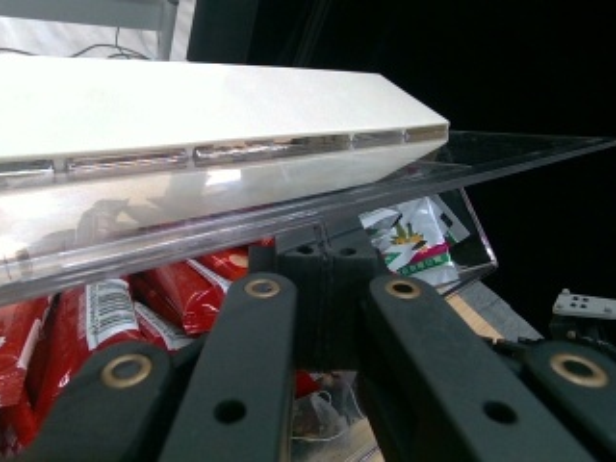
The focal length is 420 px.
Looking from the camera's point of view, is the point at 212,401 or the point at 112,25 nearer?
the point at 212,401

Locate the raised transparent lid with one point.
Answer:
(468, 160)

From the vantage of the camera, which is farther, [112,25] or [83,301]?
[112,25]

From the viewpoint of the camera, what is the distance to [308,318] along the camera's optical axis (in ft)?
0.297

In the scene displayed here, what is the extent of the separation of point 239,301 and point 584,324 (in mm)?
385

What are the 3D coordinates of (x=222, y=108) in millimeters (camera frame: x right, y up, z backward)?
(-37, 52, -177)

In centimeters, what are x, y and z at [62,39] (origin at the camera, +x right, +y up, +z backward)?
(-126.3, 98.6, -205.8)

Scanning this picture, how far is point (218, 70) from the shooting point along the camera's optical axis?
205 mm

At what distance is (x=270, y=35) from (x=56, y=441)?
6.254 feet

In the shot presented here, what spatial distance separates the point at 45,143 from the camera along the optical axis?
4.81 inches

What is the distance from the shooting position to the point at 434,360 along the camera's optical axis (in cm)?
6.0

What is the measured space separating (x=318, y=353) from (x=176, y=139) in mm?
96

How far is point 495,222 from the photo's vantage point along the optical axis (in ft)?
4.278

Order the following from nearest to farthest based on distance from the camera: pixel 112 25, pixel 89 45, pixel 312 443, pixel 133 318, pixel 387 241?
pixel 133 318 → pixel 387 241 → pixel 312 443 → pixel 112 25 → pixel 89 45

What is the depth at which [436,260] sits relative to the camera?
24.6 cm

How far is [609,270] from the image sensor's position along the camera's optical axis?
1112 millimetres

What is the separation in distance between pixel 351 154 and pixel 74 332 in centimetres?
14.7

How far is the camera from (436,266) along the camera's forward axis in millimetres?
244
